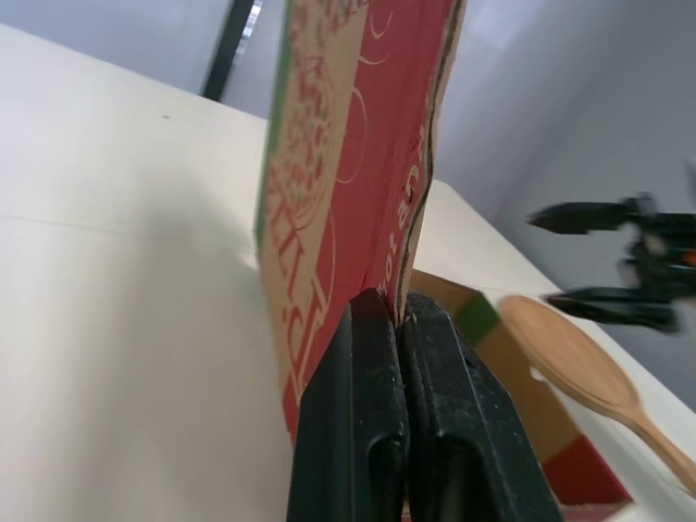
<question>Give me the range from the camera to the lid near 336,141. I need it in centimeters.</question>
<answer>15.2 cm.</answer>
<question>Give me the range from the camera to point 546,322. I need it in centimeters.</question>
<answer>51.4 cm.</answer>
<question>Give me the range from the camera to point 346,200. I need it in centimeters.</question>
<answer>13.7 cm.</answer>
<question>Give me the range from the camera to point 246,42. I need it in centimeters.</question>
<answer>79.2 cm.</answer>
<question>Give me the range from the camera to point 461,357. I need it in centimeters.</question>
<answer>6.8 cm.</answer>
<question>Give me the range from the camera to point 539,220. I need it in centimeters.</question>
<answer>34.1 cm.</answer>
